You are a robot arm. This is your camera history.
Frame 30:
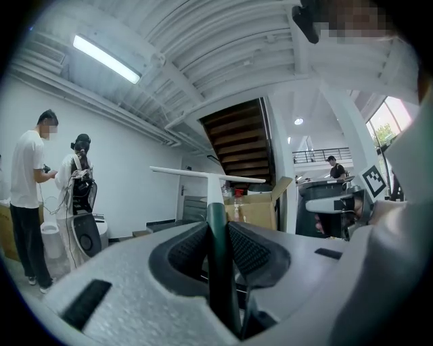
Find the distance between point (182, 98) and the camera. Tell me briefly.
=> The depth of point (182, 98) is 1.66 metres.
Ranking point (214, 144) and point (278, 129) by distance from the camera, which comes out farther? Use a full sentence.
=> Depth comparison of point (214, 144) and point (278, 129): the farther is point (214, 144).
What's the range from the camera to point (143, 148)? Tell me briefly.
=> Along the camera's viewing axis, point (143, 148) is 2.16 metres out.
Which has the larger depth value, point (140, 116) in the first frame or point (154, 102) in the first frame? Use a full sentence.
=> Comparing point (154, 102) in the first frame and point (140, 116) in the first frame, the more distant object is point (140, 116) in the first frame.
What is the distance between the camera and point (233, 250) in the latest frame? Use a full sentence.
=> Looking through the camera, point (233, 250) in the latest frame is about 0.08 metres away.
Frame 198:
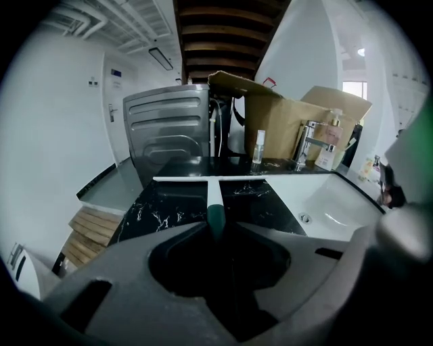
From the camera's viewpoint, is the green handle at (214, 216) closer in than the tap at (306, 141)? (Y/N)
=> Y
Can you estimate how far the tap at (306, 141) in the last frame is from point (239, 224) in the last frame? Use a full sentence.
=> The estimated distance from the tap at (306, 141) in the last frame to point (239, 224) in the last frame is 0.40 metres.
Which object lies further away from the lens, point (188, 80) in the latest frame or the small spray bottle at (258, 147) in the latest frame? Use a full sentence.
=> As for point (188, 80) in the latest frame and the small spray bottle at (258, 147) in the latest frame, the farther away is point (188, 80) in the latest frame.
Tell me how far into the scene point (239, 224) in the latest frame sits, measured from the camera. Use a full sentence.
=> The range from the camera to point (239, 224) in the latest frame is 0.09 metres.
